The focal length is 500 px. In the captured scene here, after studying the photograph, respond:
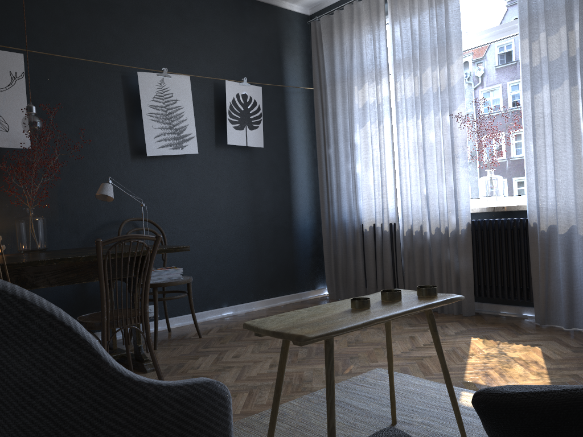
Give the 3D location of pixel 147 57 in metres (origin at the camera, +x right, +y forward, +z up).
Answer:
(-1.17, 4.10, 1.37)

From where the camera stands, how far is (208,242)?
443cm

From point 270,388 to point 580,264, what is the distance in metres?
2.17

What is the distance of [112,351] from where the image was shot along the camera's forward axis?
3302mm

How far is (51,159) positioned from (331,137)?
8.44ft

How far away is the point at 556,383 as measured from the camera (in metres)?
2.36

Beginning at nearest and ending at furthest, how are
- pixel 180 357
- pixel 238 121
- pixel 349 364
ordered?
pixel 349 364
pixel 180 357
pixel 238 121

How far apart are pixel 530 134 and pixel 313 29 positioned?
2.46 meters

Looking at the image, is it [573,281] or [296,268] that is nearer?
[573,281]

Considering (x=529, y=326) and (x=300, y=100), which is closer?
(x=529, y=326)

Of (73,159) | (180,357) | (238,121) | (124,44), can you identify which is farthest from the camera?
(238,121)

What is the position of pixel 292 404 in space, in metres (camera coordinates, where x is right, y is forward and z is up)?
(0.01, 2.30, -0.81)

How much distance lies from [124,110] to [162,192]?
71cm

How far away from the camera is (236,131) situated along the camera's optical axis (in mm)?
4519

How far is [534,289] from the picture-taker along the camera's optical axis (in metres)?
3.53

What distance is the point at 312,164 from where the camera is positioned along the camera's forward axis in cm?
527

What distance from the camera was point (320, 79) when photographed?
4971mm

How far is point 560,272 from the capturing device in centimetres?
335

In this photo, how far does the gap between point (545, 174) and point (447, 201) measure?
74 cm

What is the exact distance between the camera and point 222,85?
4.56 m

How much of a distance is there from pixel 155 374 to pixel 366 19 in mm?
3459

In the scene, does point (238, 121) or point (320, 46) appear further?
point (320, 46)

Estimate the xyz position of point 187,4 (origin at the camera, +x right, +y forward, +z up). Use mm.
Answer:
(-895, 4349, 1916)
